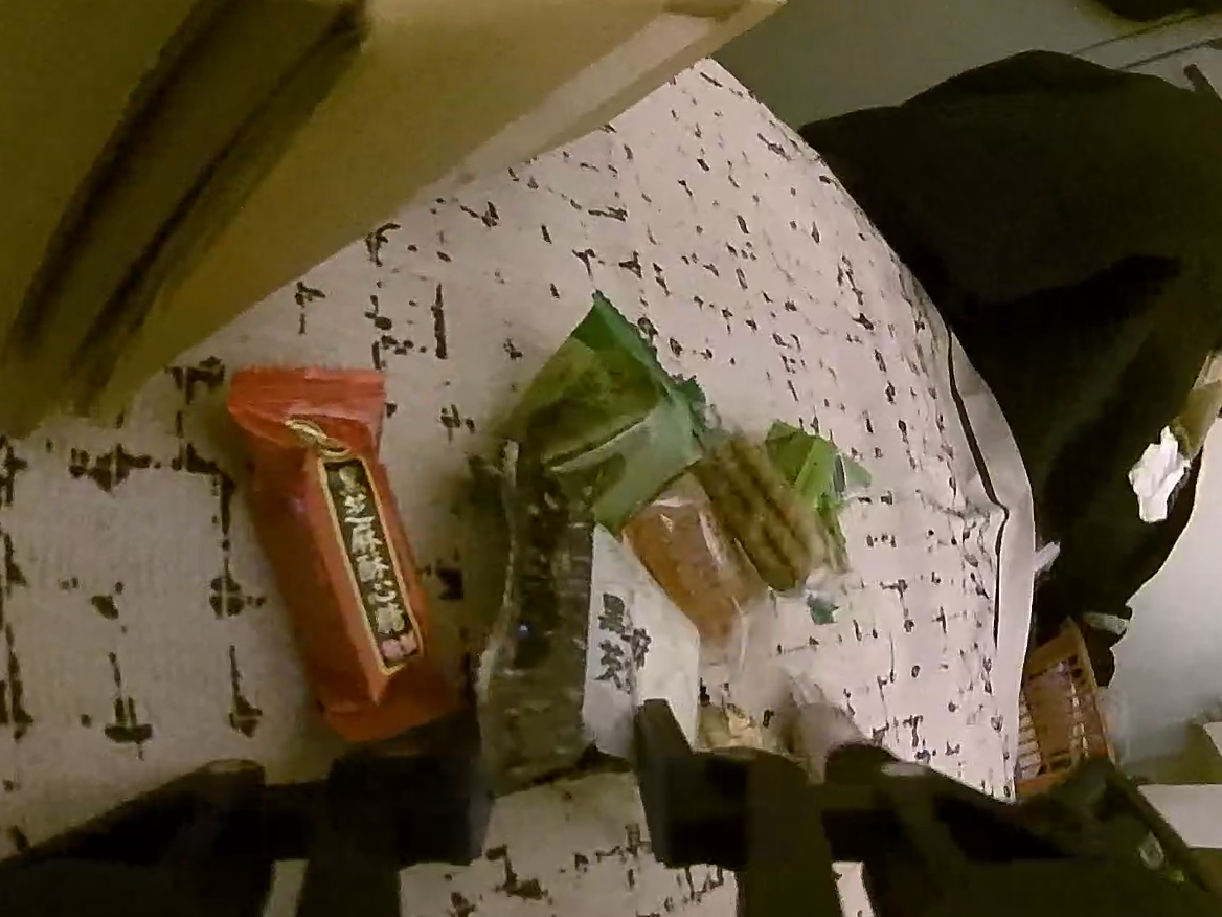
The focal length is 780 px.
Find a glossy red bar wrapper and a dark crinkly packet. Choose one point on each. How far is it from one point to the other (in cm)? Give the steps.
Glossy red bar wrapper: at (334, 557), depth ≈ 12.1 cm
Dark crinkly packet: at (532, 631), depth ≈ 13.5 cm
Offset in the image plane ≈ 3.4 cm
Depth offset = 13.5 − 12.1 = 1.4 cm
Total distance = √(offset in the image plane² + depth offset²) = √(3.4² + 1.4²) = 3.7 cm
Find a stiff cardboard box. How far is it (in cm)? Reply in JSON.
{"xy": [139, 107], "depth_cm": 4.5}
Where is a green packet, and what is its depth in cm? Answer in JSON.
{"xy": [611, 430], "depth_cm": 15.9}
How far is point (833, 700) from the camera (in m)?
0.270
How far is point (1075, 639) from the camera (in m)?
0.479
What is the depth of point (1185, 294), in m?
0.397
